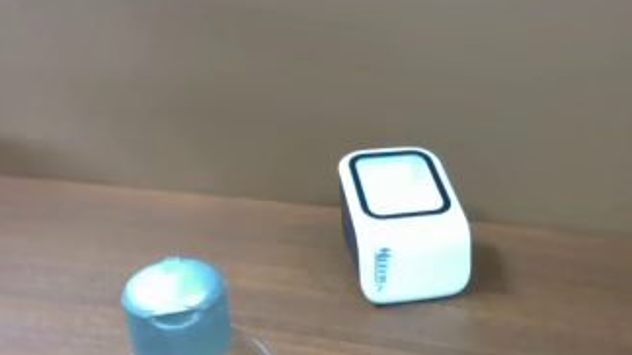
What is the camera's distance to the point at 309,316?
0.48m

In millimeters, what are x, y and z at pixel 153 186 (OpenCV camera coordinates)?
(-183, 12, 752)

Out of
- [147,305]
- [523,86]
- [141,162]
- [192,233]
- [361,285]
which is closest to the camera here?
[147,305]

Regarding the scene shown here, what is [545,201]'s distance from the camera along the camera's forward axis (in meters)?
0.59

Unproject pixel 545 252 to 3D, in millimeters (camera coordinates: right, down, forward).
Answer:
(209, 68, 554)

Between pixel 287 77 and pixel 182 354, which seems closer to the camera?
pixel 182 354

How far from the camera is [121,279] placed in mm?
552

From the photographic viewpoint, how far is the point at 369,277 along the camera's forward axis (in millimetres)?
482

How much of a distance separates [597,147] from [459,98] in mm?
135

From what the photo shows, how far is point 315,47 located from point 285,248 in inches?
7.61

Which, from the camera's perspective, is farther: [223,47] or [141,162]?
[141,162]

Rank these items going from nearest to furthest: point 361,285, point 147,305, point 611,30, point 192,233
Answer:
point 147,305 → point 361,285 → point 611,30 → point 192,233

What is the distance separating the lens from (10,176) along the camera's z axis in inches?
32.13

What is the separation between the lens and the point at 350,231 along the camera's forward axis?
0.53 meters

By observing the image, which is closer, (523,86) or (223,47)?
(523,86)

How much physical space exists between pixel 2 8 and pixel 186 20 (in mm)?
217

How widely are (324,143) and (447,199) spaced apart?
18.5 cm

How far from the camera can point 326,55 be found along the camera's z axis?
621 mm

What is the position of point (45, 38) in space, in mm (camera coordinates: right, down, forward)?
(-283, -145, 726)

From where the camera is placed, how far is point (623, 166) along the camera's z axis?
1.824 ft

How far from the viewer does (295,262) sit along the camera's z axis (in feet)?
1.85

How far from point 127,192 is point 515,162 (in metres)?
0.43

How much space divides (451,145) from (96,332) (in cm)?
35.1
